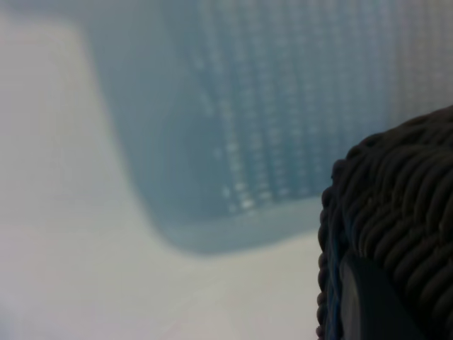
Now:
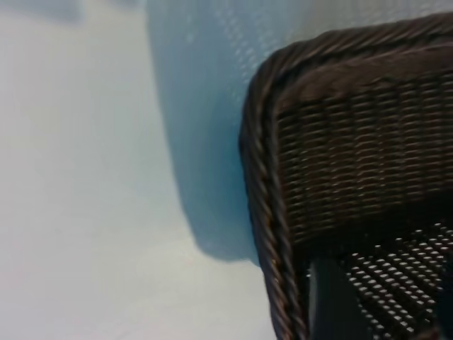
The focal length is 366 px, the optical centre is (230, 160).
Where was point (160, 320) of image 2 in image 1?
[202, 317]
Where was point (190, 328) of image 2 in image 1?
[232, 325]
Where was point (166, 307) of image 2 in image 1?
[208, 304]
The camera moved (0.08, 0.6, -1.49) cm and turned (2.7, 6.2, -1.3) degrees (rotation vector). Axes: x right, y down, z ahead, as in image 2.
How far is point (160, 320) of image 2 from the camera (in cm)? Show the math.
In image 1: (202, 317)
Lens distortion: small
With the camera's turn undone = (202, 317) rotated by (-2.7, -6.2, 1.3) degrees = (157, 339)
Shift in y = 339 - 320 = 19 px
Pixels from centre = 339 - 160 = 179 px
Depth = (focal length × move down - pixels from centre × move ahead) / shift = (366 × 0.6 - 179 × (-1.49)) / 19 = (219.6 - (-266.71)) / 19 = 486.31 / 19 = 25.6 cm
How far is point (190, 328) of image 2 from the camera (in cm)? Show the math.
In image 1: (232, 325)
Lens distortion: small
With the camera's turn undone = (232, 325) rotated by (-2.7, -6.2, 1.3) degrees = (188, 347)
Shift in y = 347 - 328 = 19 px
Pixels from centre = 347 - 160 = 187 px
Depth = (focal length × move down - pixels from centre × move ahead) / shift = (366 × 0.6 - 187 × (-1.49)) / 19 = (219.6 - (-278.63)) / 19 = 498.23 / 19 = 26.2 cm
